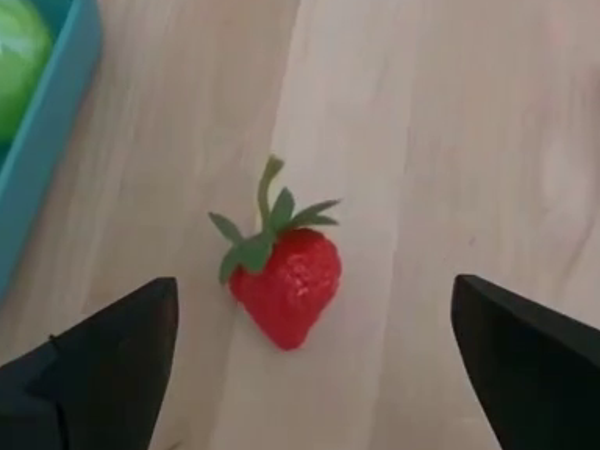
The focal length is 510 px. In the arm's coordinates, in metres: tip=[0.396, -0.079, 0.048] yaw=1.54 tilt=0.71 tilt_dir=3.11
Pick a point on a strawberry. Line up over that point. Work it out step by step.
Strawberry: at (282, 264)
Going straight down, the gripper lands at: (303, 315)
Error right in the picture: about -0.005 m
Error up in the picture: about 0.013 m
Picture right, in the arm's axes = (cos(yaw), sin(yaw)) = (cos(1.54), sin(1.54)) = (0.031, 1.000)
Picture up, in the arm's axes = (-sin(yaw), cos(yaw)) = (-1.000, 0.031)
Move = error right * picture right + error up * picture up = -0.005 * (0.031, 1.000) + 0.013 * (-1.000, 0.031) = (-0.013, -0.005) m
New position = tip + move = (0.396, -0.079) + (-0.013, -0.005) = (0.383, -0.084) m
Length of the move = sqrt((-0.013)^2 + (-0.005)^2) = 0.014 m
Lined up already (within 0.02 m)? 0.014 < 0.02, so yes
